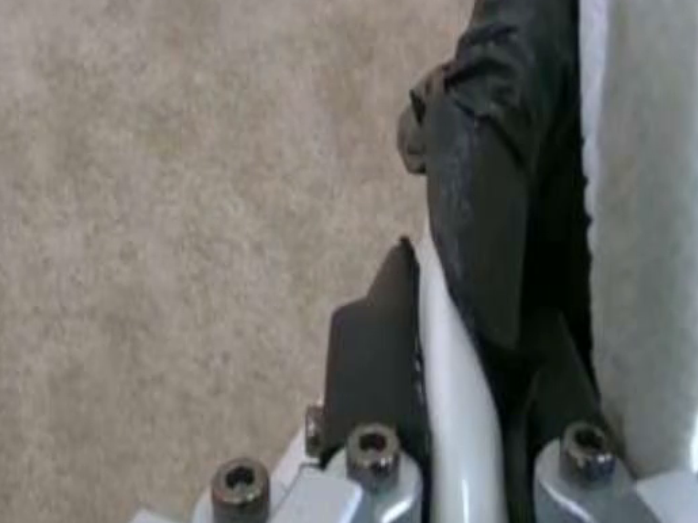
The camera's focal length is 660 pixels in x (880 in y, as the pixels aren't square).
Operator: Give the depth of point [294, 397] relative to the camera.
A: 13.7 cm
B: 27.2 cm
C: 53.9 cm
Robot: C
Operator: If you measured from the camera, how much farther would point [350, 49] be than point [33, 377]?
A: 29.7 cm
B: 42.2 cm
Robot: A
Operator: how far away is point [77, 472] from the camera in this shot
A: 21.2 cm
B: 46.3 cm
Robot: B
